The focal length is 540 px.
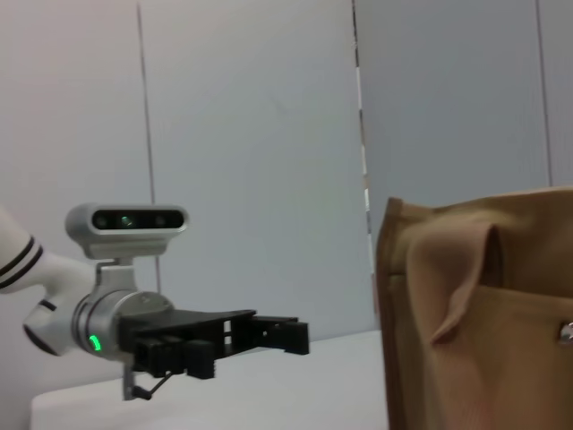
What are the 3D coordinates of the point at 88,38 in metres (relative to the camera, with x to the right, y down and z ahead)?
(-0.319, -0.278, 0.856)

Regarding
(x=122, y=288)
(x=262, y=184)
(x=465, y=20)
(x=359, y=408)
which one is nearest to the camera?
(x=122, y=288)

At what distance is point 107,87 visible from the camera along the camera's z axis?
2.836 ft

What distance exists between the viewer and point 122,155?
2.850 feet

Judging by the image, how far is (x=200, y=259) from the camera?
0.918 meters

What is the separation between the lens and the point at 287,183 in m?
0.989

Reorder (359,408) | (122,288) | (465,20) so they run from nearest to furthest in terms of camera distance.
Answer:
1. (122,288)
2. (359,408)
3. (465,20)

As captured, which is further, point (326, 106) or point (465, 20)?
point (326, 106)

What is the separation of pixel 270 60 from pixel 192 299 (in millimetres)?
448

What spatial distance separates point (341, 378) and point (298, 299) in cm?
23.6

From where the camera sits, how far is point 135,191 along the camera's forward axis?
0.875m

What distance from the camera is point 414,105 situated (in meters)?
0.924

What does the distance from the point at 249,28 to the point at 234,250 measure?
1.300 feet

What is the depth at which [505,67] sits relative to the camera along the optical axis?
758 millimetres

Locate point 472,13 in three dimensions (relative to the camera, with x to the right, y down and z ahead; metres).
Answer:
(0.264, -0.297, 0.804)

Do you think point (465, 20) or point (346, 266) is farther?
point (346, 266)

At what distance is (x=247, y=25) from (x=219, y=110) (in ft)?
0.541

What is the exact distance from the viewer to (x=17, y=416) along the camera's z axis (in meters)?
0.769

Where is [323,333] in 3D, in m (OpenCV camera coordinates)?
(0.058, 0.218, 1.006)

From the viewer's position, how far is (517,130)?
74.7cm

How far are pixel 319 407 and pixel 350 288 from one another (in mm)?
384

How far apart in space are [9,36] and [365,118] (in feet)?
2.012

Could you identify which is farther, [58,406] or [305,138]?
[305,138]
